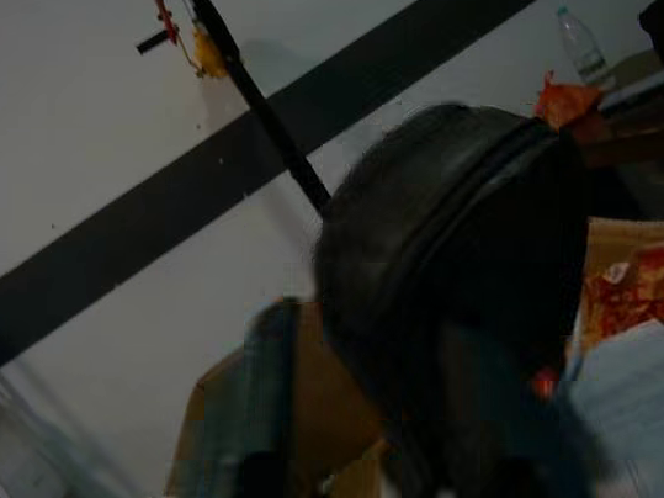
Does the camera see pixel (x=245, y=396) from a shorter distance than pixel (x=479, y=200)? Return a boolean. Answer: true
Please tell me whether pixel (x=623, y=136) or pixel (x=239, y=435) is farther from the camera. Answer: pixel (x=623, y=136)
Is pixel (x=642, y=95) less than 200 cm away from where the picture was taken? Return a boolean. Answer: true
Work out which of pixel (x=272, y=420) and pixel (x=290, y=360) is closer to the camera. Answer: pixel (x=272, y=420)
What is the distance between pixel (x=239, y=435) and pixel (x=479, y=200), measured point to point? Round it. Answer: 7 cm
